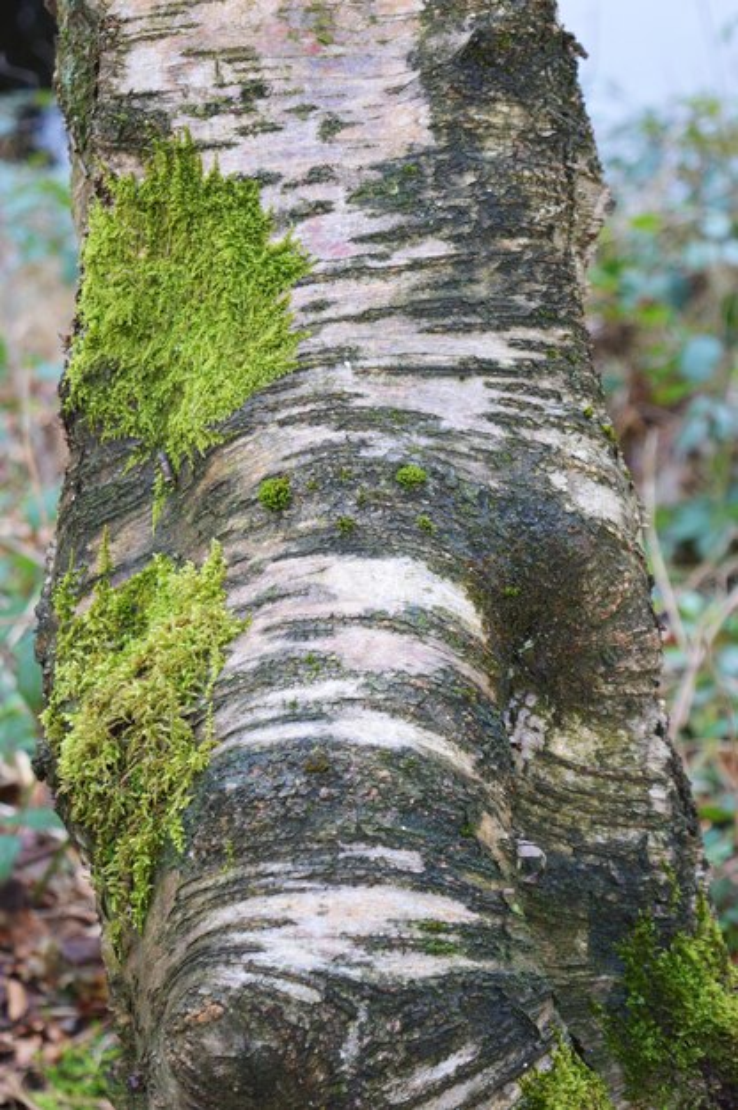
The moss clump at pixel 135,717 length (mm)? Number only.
185
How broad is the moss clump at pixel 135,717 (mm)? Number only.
77
